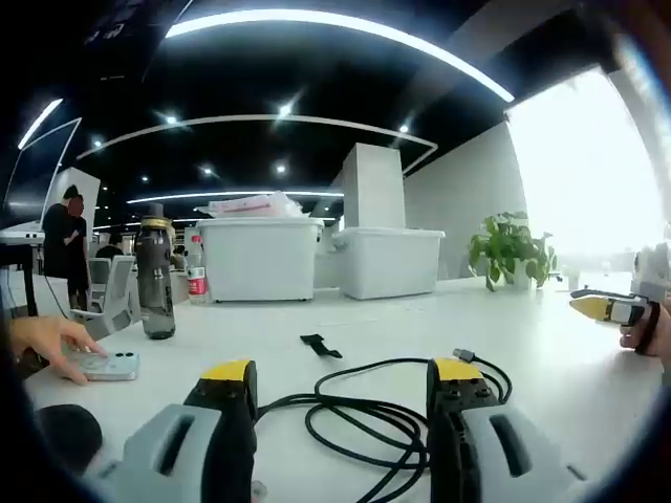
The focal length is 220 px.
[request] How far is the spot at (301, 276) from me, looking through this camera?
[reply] 0.719 m.
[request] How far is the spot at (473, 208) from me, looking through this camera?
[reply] 2.716 m.
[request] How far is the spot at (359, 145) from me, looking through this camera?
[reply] 3.037 m.
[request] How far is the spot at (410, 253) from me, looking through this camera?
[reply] 0.766 m.
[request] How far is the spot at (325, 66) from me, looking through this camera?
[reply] 1.819 m.
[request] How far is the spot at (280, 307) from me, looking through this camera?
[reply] 0.642 m.
